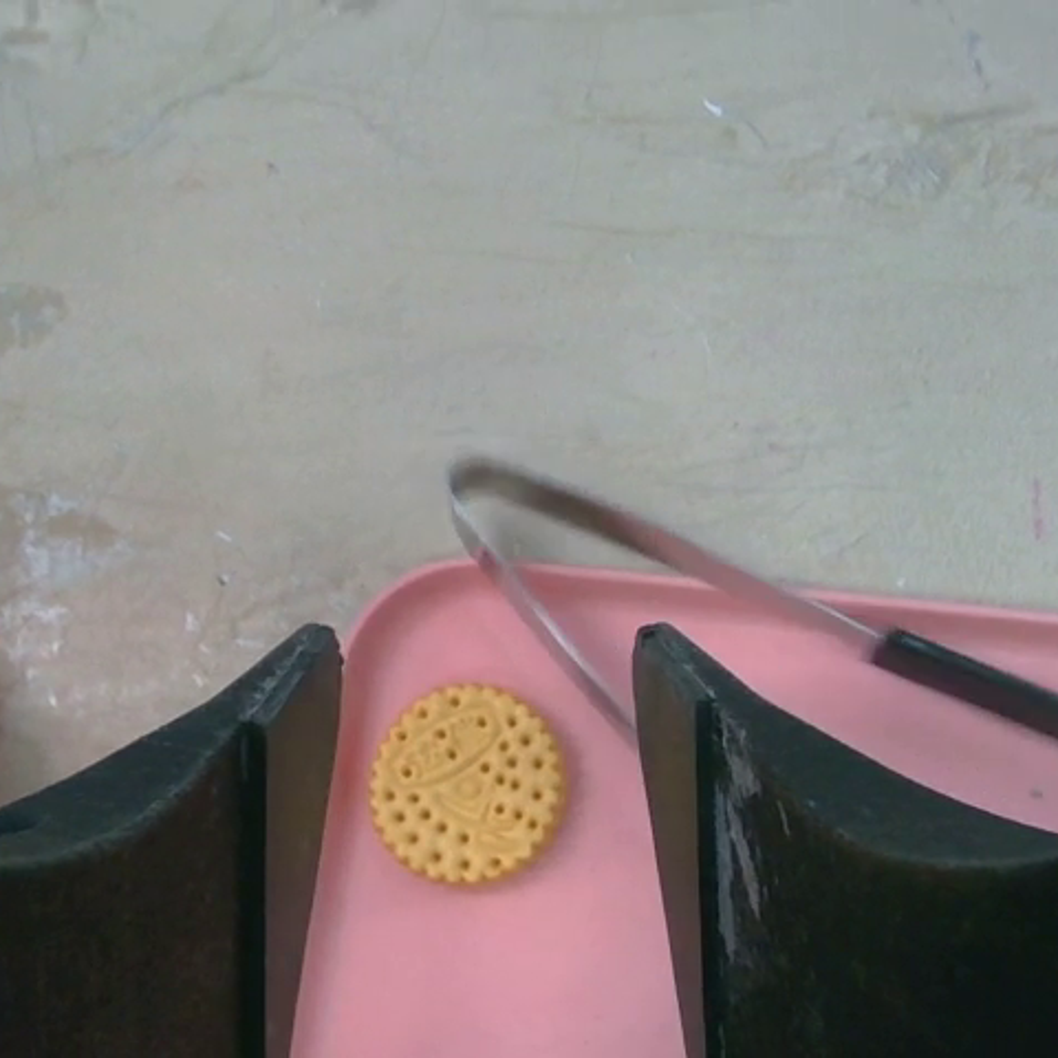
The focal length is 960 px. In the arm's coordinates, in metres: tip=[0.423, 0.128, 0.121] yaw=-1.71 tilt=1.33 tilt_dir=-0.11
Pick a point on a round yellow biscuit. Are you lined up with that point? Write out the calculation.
Round yellow biscuit: at (468, 787)
Going straight down, the gripper lands at: (526, 763)
Offset right in the image ≈ -0.013 m
Offset up in the image ≈ -0.005 m
Image right, in the arm's axes = (cos(yaw), sin(yaw)) = (cos(-1.71), sin(-1.71)) = (-0.139, -0.990)
Image up, in the arm's axes = (-sin(yaw), cos(yaw)) = (0.990, -0.139)
Move = offset right * image right + offset up * image up = -0.013 * (-0.139, -0.990) + (-0.005) * (0.990, -0.139) = (-0.003, 0.014) m
New position = tip + move = (0.423, 0.128) + (-0.003, 0.014) = (0.420, 0.142) m
Length of the move = sqrt((-0.003)^2 + 0.014^2) = 0.014 m
Lined up (within 0.02 m)? 0.014 < 0.02, so yes
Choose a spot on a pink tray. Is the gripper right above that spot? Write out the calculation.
Pink tray: at (521, 968)
Going straight down, the gripper lands at: (526, 763)
Offset right in the image ≈ -0.002 m
Offset up in the image ≈ -0.046 m
Image right, in the arm's axes = (cos(yaw), sin(yaw)) = (cos(-1.71), sin(-1.71)) = (-0.139, -0.990)
Image up, in the arm's axes = (-sin(yaw), cos(yaw)) = (0.990, -0.139)
Move = offset right * image right + offset up * image up = -0.002 * (-0.139, -0.990) + (-0.046) * (0.990, -0.139) = (-0.045, 0.008) m
New position = tip + move = (0.423, 0.128) + (-0.045, 0.008) = (0.378, 0.136) m
Length of the move = sqrt((-0.045)^2 + 0.008^2) = 0.046 m
Lined up (within 0.02 m)? 0.046 >= 0.02, so no
